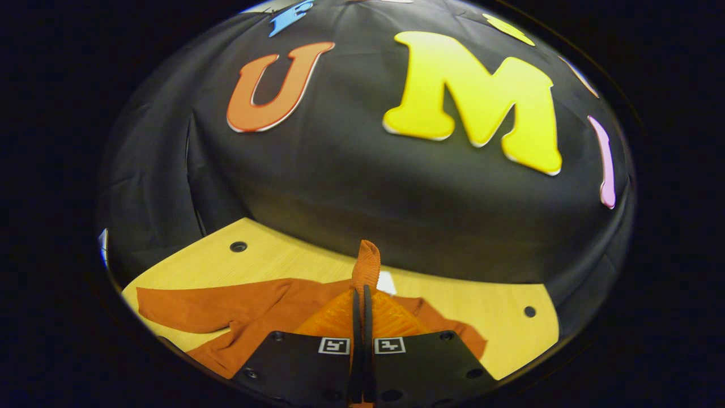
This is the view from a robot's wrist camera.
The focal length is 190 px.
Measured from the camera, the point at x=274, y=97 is 0.31 metres away.
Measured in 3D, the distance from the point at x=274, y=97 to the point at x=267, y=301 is 0.51 metres.
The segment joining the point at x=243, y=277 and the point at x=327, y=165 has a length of 0.35 metres.
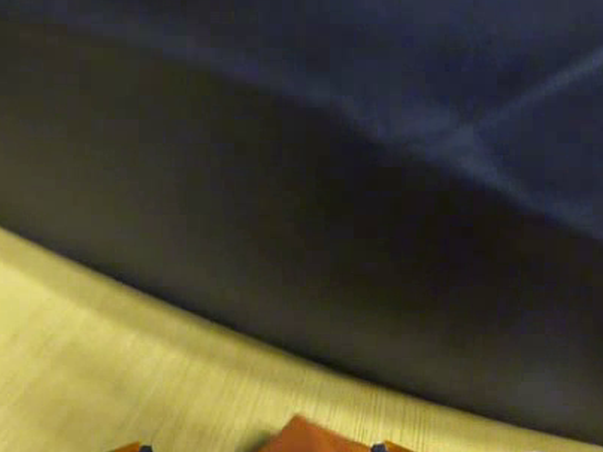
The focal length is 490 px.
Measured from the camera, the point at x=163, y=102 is 0.18 metres away.
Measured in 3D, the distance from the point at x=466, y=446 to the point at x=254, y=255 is 0.24 metres.
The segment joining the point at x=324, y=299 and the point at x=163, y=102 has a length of 0.13 metres.
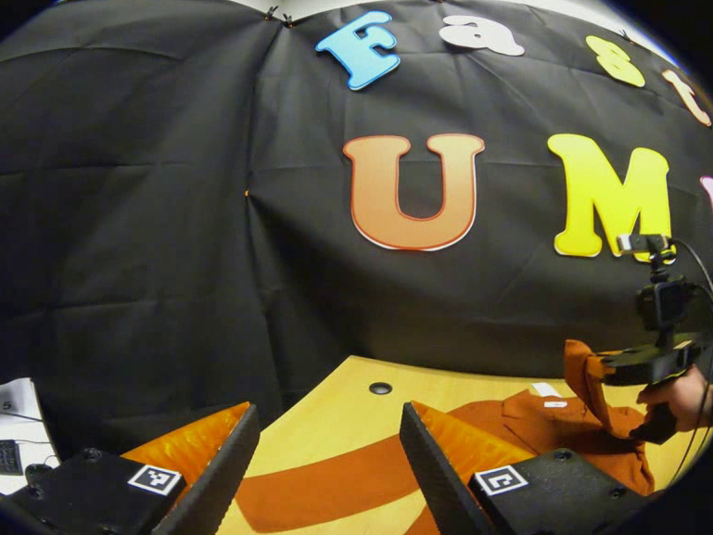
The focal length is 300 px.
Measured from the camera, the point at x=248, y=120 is 0.77 metres away.
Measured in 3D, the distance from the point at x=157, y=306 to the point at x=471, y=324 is 0.76 metres.
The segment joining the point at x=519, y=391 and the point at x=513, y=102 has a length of 0.81 metres.
